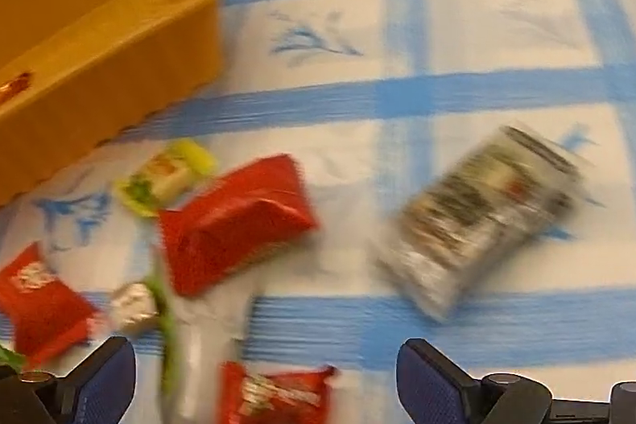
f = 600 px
1. will need to grip the red snack packet at (255, 209), how wide is it
1.3 inches.
2. From the camera's point of view, is the red snack packet at (255, 209) or the small red candy at (277, 401) farther away?
The red snack packet.
3. What would the red snack packet at (255, 209) measure tip to tip?
2.4 inches.
